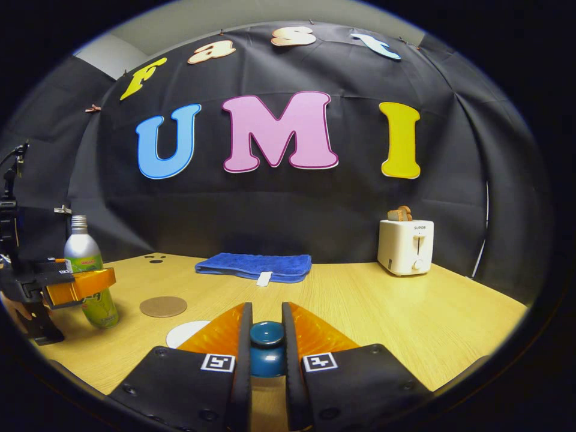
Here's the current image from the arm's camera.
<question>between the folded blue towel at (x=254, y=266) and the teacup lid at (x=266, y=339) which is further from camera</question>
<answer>The folded blue towel.</answer>
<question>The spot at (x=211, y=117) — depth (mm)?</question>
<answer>Roughly 575 mm.</answer>
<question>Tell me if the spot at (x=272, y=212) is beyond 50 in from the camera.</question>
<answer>No.</answer>
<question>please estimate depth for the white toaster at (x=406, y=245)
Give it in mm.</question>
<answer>Roughly 443 mm.</answer>
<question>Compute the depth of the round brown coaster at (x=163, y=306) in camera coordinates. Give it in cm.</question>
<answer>Roughly 27.5 cm.</answer>
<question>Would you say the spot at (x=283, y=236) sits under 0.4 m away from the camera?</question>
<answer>No.</answer>
